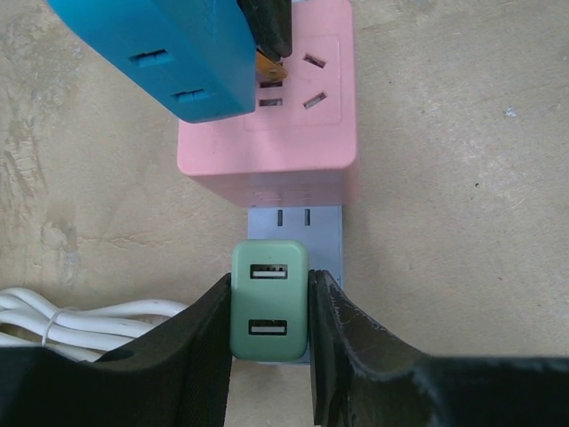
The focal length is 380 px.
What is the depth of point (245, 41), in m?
0.09
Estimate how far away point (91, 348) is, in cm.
17.6
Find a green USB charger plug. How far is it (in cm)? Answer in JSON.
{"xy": [270, 261], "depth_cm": 12.6}
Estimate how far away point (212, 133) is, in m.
0.12
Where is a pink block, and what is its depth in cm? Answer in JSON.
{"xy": [273, 157], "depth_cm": 12.0}
